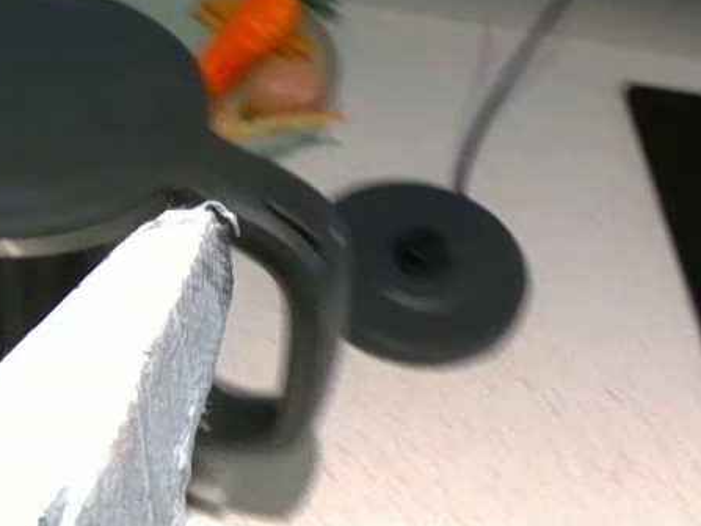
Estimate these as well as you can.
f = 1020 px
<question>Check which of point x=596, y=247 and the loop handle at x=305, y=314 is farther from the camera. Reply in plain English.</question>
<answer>Of the two, point x=596, y=247 and the loop handle at x=305, y=314, the farther is point x=596, y=247.</answer>
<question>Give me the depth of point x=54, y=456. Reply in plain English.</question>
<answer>The estimated depth of point x=54, y=456 from the camera is 86mm.</answer>
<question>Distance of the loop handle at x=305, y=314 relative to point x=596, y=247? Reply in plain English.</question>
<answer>The vector from point x=596, y=247 to the loop handle at x=305, y=314 has a length of 373mm.</answer>
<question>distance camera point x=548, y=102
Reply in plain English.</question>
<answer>Point x=548, y=102 lies at roughly 774mm from the camera.</answer>
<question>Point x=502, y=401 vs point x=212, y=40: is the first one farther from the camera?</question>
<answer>no</answer>
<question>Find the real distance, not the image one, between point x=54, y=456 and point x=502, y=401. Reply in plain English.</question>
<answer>Point x=54, y=456 and point x=502, y=401 sit about 516mm from each other.</answer>
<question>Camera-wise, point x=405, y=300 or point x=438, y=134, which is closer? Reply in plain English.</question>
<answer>Weighing point x=405, y=300 against point x=438, y=134 for camera distance, the nearer is point x=405, y=300.</answer>
